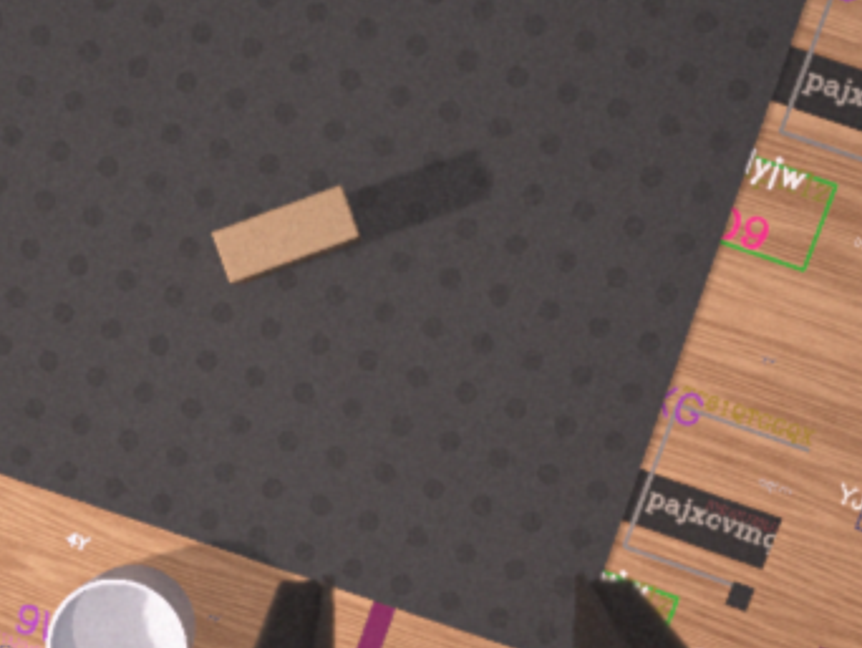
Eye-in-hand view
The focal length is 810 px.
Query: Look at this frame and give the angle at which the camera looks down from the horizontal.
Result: approximately 87°
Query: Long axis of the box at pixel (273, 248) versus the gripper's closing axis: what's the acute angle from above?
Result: approximately 19°
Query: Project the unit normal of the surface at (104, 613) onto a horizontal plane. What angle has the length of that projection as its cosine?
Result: approximately 90°
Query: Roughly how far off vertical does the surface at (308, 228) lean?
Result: approximately 90°
